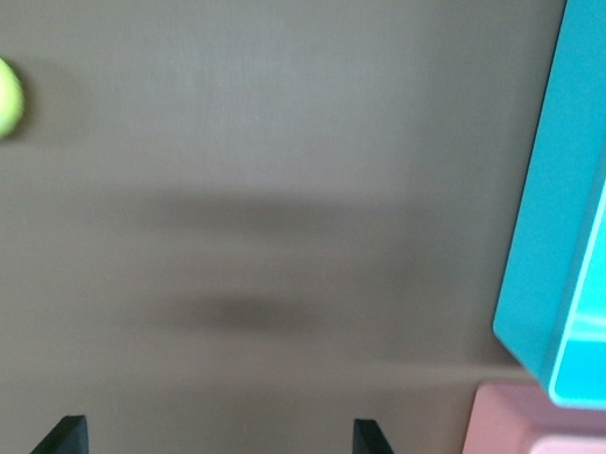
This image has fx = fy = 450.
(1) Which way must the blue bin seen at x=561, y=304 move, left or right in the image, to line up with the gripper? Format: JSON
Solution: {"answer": "left"}
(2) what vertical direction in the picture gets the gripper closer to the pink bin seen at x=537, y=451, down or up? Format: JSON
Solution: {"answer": "down"}
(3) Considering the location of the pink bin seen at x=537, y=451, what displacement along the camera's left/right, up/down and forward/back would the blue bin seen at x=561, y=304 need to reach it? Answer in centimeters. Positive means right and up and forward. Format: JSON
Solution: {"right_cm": -0.2, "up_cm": -11.5, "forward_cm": 2.3}
